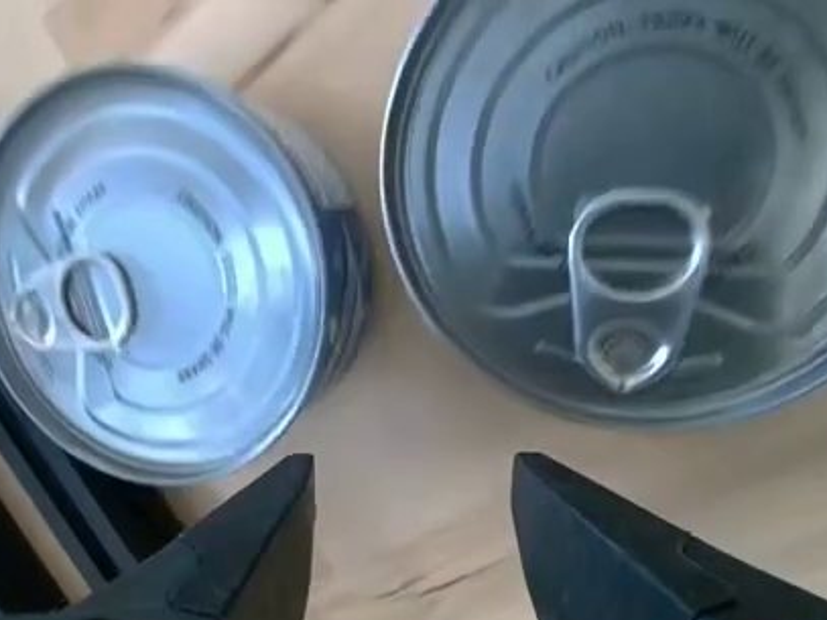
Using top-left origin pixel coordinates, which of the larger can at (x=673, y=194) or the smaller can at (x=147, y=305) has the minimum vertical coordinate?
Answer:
The larger can
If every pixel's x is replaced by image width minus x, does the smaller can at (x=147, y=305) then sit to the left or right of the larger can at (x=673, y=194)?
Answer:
Right
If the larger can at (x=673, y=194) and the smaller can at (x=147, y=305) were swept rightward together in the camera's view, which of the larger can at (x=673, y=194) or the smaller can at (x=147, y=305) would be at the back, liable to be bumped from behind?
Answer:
The smaller can
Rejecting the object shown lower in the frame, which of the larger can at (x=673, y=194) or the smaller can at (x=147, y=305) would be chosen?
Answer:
The larger can
